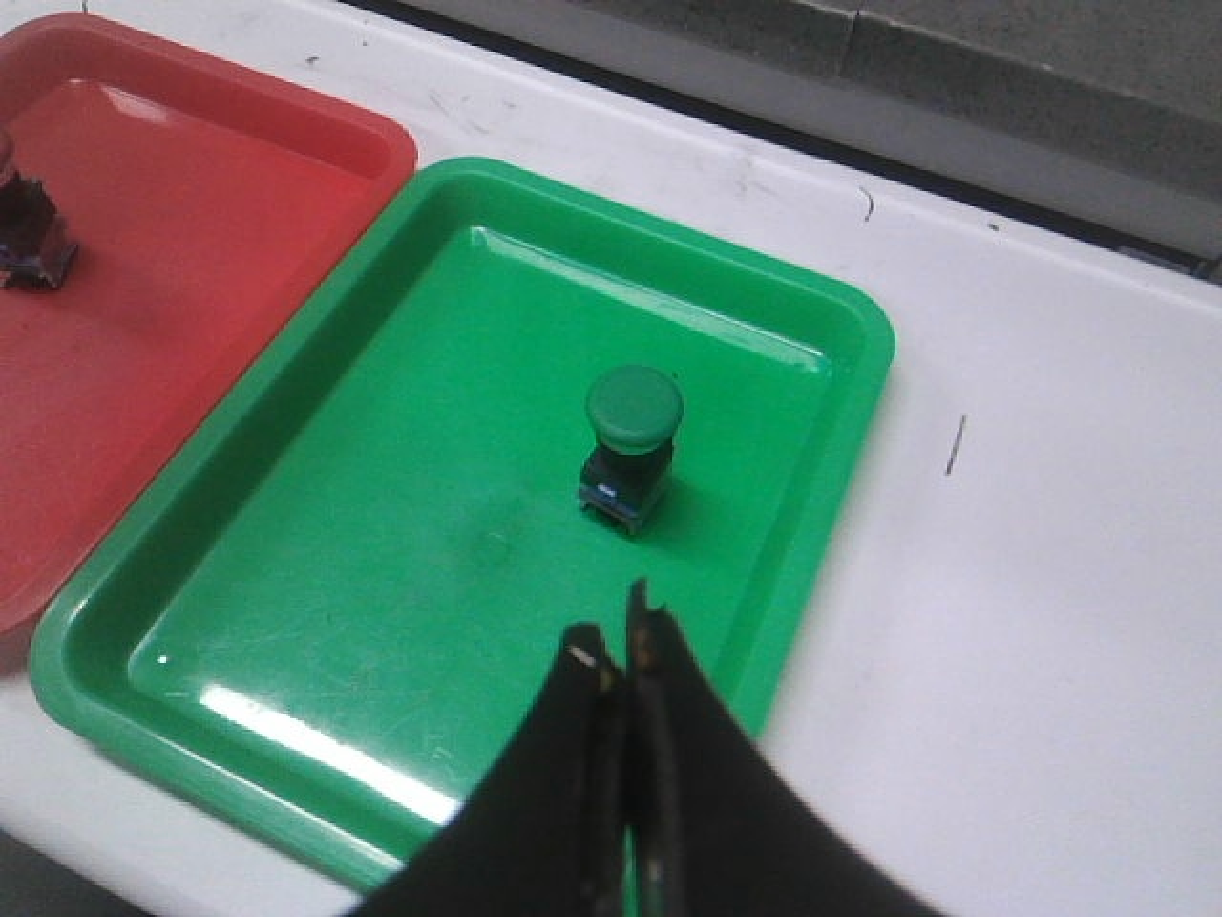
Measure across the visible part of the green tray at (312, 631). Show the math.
Physical size: about 32.2 cm
Edge pixels: (303, 856), (646, 217)
Apparent size = sqrt((646 - 303)^2 + (856 - 217)^2) = 725 px
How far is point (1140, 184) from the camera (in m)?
0.498
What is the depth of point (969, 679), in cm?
38.5
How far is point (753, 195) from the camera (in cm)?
53.7
